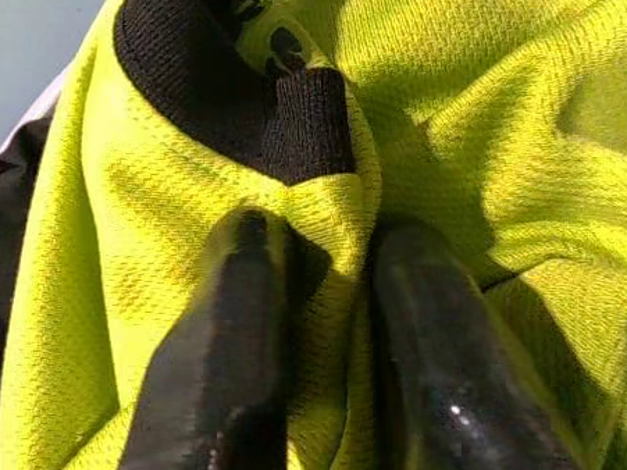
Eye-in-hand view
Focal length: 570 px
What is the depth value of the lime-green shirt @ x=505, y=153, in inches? 3.7 in
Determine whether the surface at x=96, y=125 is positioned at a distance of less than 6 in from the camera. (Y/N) Y
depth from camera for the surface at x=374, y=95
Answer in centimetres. 9.8 cm
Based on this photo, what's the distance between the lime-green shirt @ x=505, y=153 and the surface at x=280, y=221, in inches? 1.5 in
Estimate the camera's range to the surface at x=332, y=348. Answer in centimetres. 8.4 cm
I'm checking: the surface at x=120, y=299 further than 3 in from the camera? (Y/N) Y
